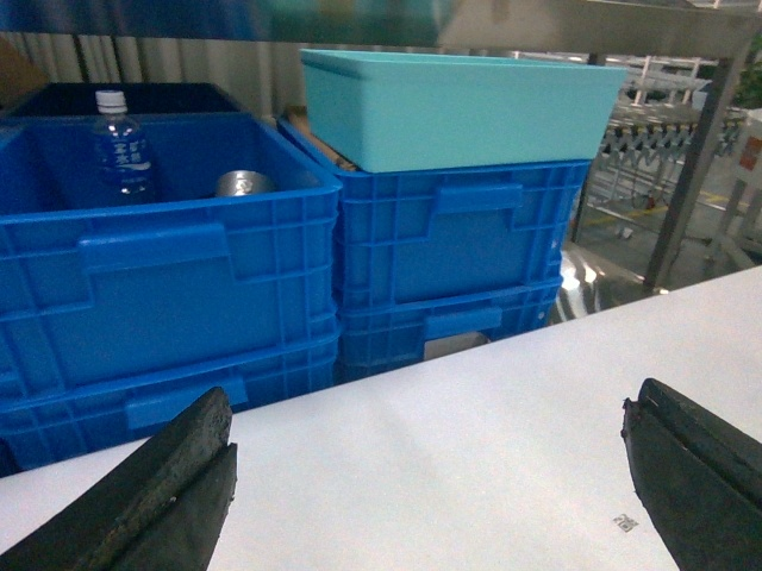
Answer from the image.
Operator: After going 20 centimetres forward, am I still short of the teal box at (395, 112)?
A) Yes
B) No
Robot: A
